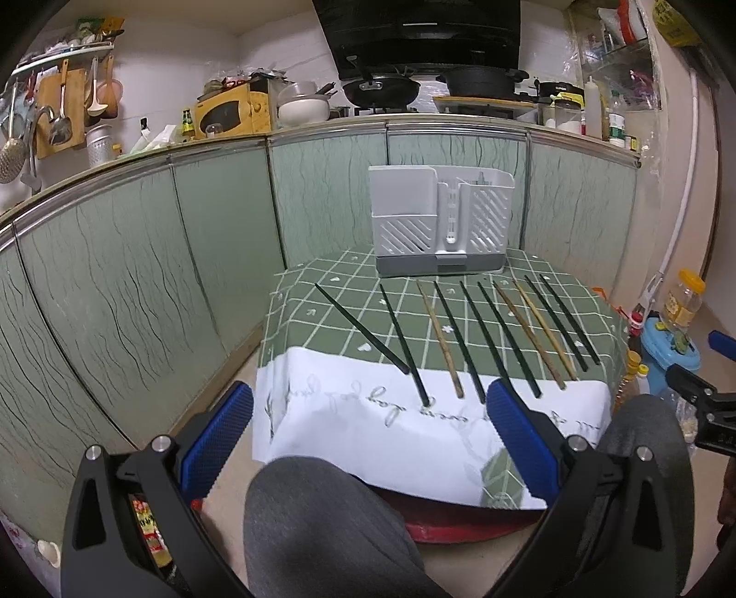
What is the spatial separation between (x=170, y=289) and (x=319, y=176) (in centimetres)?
61.5

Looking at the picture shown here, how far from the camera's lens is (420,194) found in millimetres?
424

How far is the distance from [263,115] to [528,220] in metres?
1.153

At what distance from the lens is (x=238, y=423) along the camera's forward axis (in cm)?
9.3

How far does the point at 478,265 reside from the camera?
0.472 m

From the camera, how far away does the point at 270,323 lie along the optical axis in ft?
1.518

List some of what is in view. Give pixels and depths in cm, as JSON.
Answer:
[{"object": "white slotted utensil holder", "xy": [439, 221], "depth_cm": 43.8}, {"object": "green checked cloth", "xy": [322, 313], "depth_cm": 40.3}]

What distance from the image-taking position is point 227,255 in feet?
2.676

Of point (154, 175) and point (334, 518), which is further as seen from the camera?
point (154, 175)

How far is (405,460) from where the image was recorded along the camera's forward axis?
0.750ft

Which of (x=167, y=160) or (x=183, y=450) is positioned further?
(x=167, y=160)

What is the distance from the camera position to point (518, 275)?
1.575ft

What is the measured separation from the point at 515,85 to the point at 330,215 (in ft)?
3.745

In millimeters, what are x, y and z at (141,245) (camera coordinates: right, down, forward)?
(-537, -142, 499)

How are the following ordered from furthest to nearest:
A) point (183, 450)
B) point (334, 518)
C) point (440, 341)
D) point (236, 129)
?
1. point (236, 129)
2. point (440, 341)
3. point (334, 518)
4. point (183, 450)

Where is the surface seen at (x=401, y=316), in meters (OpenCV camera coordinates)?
(0.045, 0.015, 0.388)

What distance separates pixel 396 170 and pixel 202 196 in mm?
585

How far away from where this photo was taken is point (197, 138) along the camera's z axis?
1048 mm
